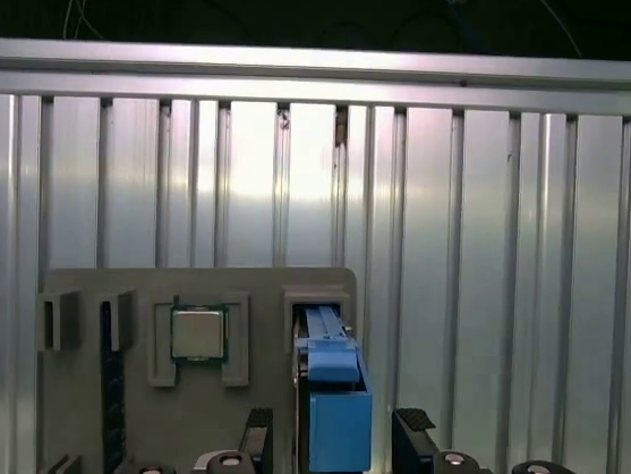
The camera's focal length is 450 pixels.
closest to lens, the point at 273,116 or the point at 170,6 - The point at 273,116
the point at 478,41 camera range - 116.1 centimetres
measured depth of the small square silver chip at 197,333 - 28.3 centimetres
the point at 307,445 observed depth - 14.9 centimetres
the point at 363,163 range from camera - 31.1 centimetres
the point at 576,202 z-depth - 31.6 centimetres
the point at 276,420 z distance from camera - 29.6 centimetres
